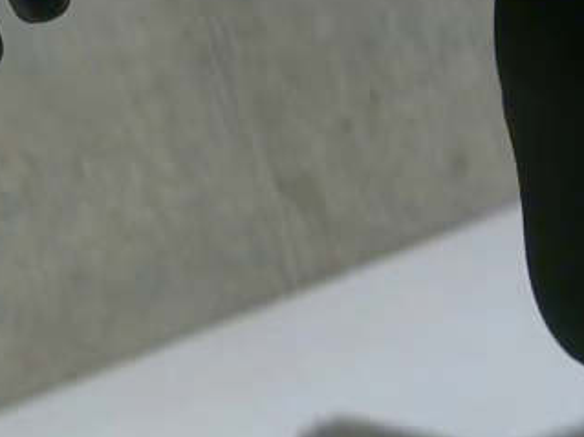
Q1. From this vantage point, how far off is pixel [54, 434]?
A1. 60cm

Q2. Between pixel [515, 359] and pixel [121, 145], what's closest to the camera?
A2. pixel [515, 359]

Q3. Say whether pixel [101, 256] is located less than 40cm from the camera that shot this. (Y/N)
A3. N

